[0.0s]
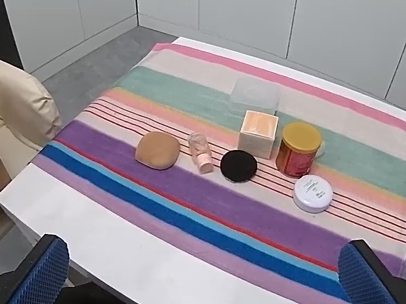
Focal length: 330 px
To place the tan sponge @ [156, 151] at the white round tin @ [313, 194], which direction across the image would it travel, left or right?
Right
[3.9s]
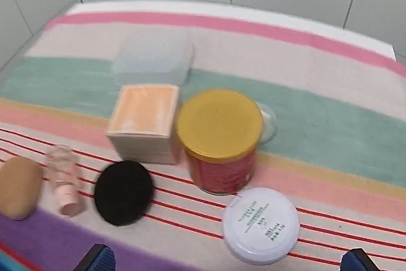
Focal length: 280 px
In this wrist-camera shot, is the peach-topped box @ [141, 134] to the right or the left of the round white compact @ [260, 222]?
Left
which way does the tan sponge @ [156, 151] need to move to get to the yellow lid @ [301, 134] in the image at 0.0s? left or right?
Right
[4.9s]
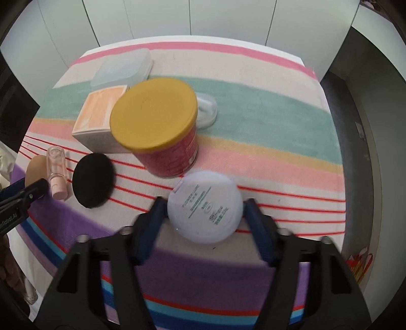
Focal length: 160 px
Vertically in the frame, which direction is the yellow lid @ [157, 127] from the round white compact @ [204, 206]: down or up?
Up
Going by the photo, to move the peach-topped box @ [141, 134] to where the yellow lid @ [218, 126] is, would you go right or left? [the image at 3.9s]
Right
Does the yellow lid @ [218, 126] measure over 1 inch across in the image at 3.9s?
Yes
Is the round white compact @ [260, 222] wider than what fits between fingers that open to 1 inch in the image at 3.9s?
Yes
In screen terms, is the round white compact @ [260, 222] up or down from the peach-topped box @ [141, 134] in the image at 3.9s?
Down
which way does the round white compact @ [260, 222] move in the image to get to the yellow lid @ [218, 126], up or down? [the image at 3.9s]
Up
